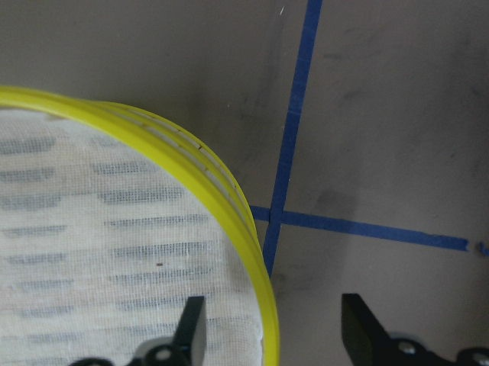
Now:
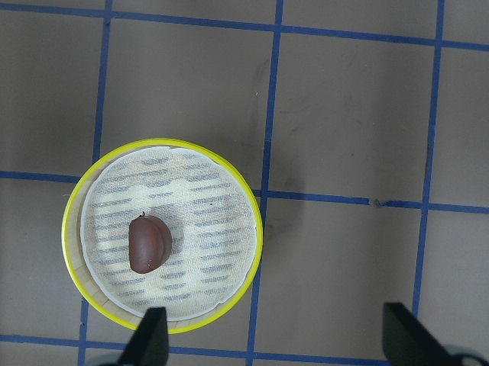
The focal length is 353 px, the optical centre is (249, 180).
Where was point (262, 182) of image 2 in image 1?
[274, 194]
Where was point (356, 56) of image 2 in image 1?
out of view
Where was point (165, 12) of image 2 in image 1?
out of view
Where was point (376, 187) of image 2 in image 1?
[484, 220]
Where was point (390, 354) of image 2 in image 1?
on the gripper
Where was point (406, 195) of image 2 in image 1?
out of view
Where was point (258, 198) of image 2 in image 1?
[264, 226]
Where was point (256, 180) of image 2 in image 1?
[263, 189]
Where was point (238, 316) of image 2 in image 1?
out of view
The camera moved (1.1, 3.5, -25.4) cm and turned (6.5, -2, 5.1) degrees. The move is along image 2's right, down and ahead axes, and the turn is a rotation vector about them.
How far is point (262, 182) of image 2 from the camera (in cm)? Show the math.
Same point in image 1: (274, 194)
Lens distortion: small
Without the rotation = (274, 194) rotated by (-6.5, 2, -5.1) degrees = (290, 232)
Parallax in y = 232 - 182 = 50 px
Pixels from centre = 232 - 180 = 52 px
Depth = (focal length · move down - pixels from centre · move ahead) / parallax = (353 · 3.5 - 52 · (-25.4)) / 50 = (1235.5 - (-1320.8)) / 50 = 2556.3 / 50 = 51.1 cm
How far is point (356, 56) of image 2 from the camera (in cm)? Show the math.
Same point in image 1: out of view, so can't triangulate
Depth by eye ≈ 51.3 cm
